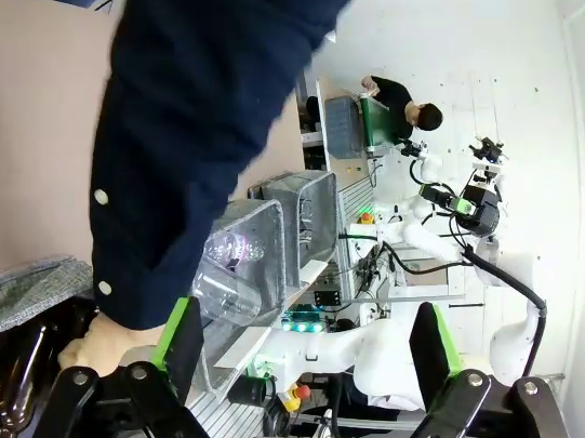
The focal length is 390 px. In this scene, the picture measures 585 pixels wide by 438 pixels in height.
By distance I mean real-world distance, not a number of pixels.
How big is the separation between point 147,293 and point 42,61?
1.027 ft

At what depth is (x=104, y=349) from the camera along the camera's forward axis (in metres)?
0.29

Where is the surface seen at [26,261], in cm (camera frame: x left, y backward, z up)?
(27.9, -34.4, -4.5)

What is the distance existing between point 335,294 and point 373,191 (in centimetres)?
104.2

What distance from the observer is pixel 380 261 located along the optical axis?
2946 millimetres

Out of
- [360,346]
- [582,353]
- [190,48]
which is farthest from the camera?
[582,353]

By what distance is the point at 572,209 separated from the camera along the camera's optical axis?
9.933 feet

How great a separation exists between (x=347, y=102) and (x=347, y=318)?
51.18 inches

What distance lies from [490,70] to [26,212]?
3769mm

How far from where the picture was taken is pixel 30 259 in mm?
349

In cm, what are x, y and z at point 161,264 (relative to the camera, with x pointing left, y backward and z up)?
(8.8, -25.2, -3.1)

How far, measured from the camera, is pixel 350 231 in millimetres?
2143

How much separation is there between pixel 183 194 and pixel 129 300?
97 mm

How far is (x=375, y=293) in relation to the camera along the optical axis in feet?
8.54

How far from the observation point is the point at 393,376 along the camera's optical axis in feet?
2.82

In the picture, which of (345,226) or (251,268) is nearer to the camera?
(251,268)

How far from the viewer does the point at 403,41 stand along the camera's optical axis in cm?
339.7

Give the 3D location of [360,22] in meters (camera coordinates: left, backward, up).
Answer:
(-0.679, -3.483, 1.928)

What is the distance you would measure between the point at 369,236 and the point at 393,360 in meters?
1.25

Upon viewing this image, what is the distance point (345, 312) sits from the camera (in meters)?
2.36

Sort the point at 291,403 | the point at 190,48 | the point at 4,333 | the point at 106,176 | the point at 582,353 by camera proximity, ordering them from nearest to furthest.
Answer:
1. the point at 190,48
2. the point at 106,176
3. the point at 4,333
4. the point at 291,403
5. the point at 582,353

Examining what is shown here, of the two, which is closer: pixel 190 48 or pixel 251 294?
pixel 190 48

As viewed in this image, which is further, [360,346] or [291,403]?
[291,403]
